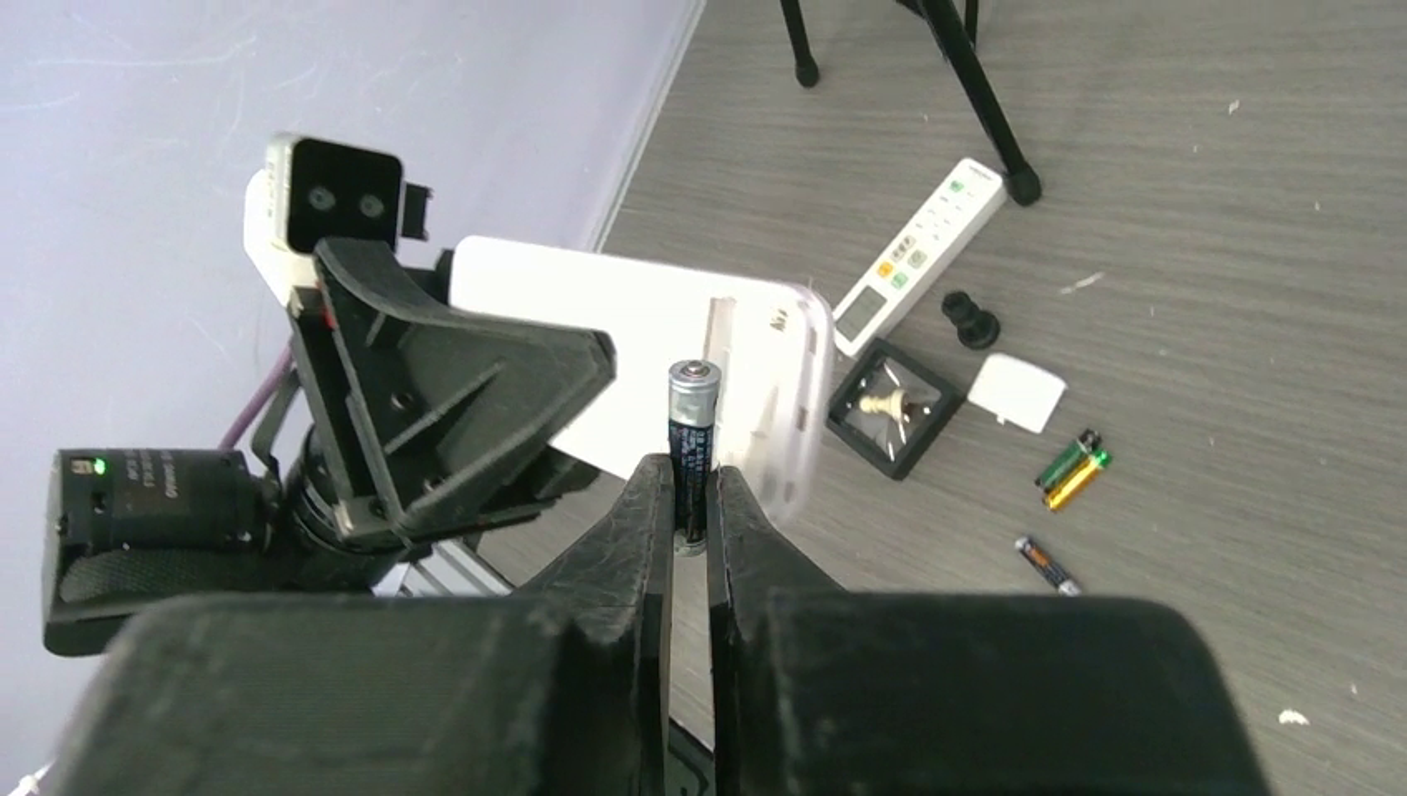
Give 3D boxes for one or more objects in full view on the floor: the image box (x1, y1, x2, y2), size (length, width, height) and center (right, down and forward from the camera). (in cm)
- black chess pawn: [941, 292, 1000, 350]; [2.4, 1.7, 5.2]; [16.3, -4.5, 43.2] cm

